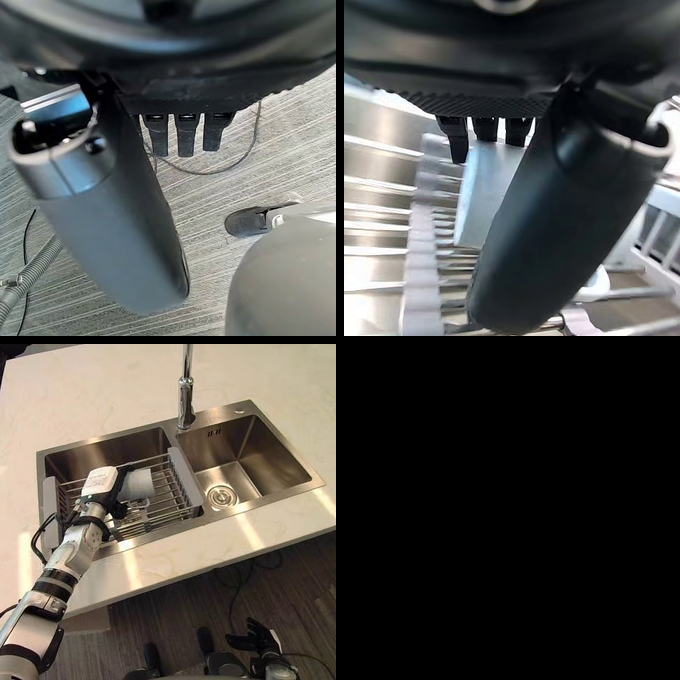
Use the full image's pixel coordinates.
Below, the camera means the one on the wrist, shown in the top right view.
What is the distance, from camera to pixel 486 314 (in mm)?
66

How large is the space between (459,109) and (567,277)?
66 millimetres

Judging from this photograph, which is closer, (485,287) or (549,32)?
(549,32)

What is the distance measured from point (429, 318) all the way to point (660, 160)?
4.39 inches

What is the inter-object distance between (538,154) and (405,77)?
0.113ft

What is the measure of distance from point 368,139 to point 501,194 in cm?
20.3

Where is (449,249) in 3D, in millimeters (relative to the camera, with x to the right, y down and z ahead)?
(-42, 55, 140)

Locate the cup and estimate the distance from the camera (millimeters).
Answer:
(483, 190), 111 millimeters

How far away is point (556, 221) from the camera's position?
0.05 metres

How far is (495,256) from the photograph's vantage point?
0.06 m

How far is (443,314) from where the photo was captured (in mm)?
104

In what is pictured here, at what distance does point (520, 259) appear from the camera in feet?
0.18

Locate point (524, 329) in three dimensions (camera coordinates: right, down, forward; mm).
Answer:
(4, 52, 66)

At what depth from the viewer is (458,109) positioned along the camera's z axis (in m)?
0.08

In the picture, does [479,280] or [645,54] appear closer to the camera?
[645,54]

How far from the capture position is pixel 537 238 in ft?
0.17

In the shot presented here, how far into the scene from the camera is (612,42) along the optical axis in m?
0.04
